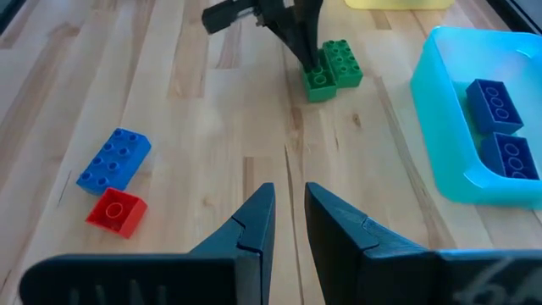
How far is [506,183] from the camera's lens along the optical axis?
0.206 m

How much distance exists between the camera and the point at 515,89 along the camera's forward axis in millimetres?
318

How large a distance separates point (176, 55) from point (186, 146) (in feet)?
0.471

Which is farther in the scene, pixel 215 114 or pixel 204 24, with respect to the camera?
pixel 215 114

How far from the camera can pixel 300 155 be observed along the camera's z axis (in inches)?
11.11

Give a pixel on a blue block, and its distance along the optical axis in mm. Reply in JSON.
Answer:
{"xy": [114, 159], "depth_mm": 248}

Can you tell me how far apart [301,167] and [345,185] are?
0.046 m

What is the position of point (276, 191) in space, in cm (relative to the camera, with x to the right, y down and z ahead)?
(0.6, 3.8, 26.0)

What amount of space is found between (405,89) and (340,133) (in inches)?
4.47

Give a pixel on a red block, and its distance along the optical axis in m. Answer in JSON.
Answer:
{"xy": [118, 211], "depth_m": 0.229}

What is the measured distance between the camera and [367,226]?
70 mm

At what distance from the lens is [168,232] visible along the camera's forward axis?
0.236 m

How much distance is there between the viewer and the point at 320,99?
31.8 cm

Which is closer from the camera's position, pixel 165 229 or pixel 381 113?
pixel 165 229

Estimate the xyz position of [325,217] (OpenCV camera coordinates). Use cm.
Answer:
(1.6, 1.9, 8.0)

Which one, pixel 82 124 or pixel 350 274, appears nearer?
pixel 350 274

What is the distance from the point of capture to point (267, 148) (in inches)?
11.23

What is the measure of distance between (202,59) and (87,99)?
14.0 centimetres

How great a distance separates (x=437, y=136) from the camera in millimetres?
270
